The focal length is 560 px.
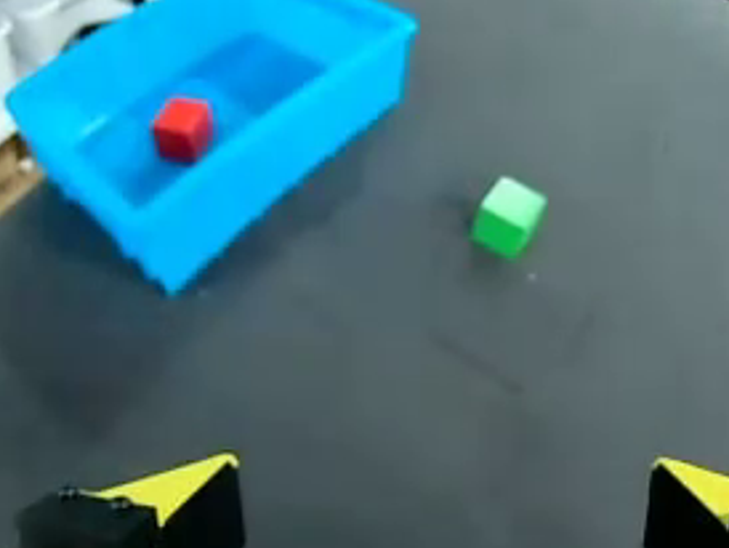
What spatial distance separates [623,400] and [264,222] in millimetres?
231

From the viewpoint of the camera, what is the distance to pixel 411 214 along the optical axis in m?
0.343

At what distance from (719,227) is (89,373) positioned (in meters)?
0.424

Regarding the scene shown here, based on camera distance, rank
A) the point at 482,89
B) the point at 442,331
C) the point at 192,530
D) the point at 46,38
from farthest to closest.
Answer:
the point at 46,38 > the point at 482,89 > the point at 442,331 > the point at 192,530

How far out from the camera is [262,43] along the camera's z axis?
17.02 inches

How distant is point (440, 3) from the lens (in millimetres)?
493

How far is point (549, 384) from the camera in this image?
0.283 meters

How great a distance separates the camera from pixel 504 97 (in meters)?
0.415

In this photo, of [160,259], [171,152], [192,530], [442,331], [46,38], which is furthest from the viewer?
[46,38]

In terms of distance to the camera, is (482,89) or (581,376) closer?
(581,376)

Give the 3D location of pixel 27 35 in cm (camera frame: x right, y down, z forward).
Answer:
(-87.7, -58.3, 114.9)

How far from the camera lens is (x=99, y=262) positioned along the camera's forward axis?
0.314 m

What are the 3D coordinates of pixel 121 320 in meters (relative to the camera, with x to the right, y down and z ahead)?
(-0.137, 0.026, 0.293)

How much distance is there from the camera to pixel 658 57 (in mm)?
474

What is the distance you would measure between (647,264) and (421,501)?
0.210 meters

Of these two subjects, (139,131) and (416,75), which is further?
(416,75)

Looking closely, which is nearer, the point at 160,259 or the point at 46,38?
the point at 160,259

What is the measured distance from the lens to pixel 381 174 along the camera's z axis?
36.1 cm

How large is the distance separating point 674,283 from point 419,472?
8.10 inches

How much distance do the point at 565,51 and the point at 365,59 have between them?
0.241 meters

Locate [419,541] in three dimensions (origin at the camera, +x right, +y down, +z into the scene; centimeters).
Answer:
(2.2, 12.2, 23.6)

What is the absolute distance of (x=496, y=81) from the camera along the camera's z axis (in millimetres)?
426

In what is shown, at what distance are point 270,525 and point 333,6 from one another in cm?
33.0
